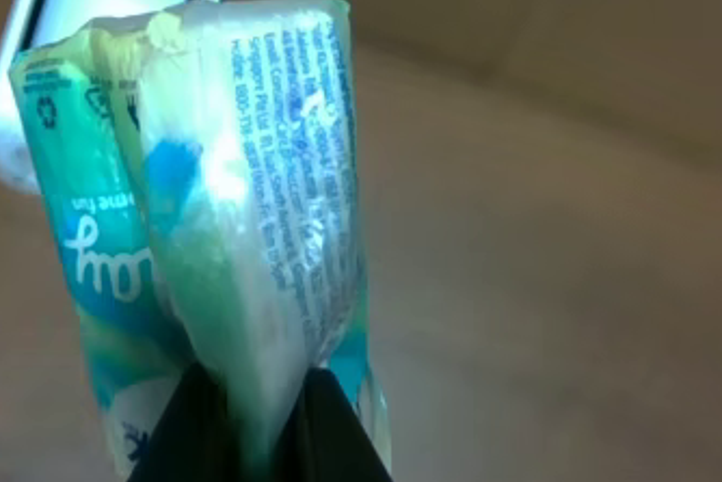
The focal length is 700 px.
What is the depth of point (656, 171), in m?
0.40
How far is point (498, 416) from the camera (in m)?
0.34
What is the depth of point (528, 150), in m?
0.40
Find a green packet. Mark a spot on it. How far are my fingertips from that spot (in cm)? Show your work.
Where the fingertips would meet: at (280, 406), depth ≈ 9.5 cm
Green packet: at (189, 100), depth ≈ 7.8 cm
Ahead = object depth - fingertip depth = 7.8 - 9.5 = -1.7 cm
Right of the fingertips ≈ -1.0 cm
Down from the fingertips ≈ -4.0 cm
Total distance = √(ahead² + right² + down²) = √((-1.7)² + (-1.0)² + (-4.0)²) = 4.5 cm
